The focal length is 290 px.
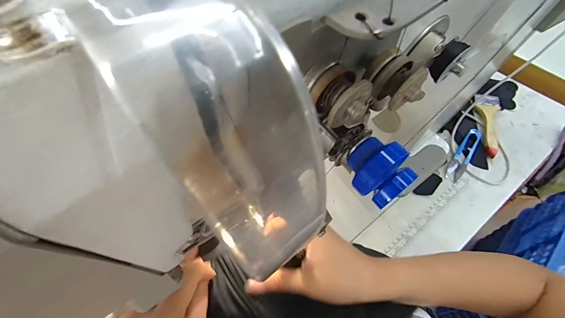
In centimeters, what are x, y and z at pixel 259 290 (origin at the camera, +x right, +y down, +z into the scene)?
(-1.9, 11.1, 24.7)

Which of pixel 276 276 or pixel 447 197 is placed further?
pixel 447 197

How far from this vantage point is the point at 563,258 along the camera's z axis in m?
0.870

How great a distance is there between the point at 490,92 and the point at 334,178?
14.81 inches

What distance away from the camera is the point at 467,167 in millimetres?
509

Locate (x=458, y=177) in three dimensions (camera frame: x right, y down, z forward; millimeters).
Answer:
(305, 31, 504)

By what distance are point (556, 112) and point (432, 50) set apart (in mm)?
641

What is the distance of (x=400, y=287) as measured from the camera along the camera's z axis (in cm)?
26.0

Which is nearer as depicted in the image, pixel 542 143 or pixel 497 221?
pixel 542 143

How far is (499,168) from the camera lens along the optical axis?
505 mm

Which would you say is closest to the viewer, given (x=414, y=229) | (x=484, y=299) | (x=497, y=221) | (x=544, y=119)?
(x=484, y=299)

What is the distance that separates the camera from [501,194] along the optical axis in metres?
0.487

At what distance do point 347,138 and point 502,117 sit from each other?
0.612 m

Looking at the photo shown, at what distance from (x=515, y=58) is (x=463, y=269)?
1.978 feet

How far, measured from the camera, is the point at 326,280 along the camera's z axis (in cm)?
24.7

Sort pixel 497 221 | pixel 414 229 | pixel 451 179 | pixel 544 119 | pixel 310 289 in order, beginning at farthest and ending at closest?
pixel 497 221 → pixel 544 119 → pixel 451 179 → pixel 414 229 → pixel 310 289

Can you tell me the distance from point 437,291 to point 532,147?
1.379 ft

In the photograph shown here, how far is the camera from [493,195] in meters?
0.485

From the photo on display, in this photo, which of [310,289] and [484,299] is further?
[484,299]

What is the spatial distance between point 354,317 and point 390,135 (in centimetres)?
24.6

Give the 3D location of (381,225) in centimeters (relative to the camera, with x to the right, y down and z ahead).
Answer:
(15.7, 10.5, 46.3)

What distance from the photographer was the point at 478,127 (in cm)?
55.2

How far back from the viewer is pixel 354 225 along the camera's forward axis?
46.1 cm
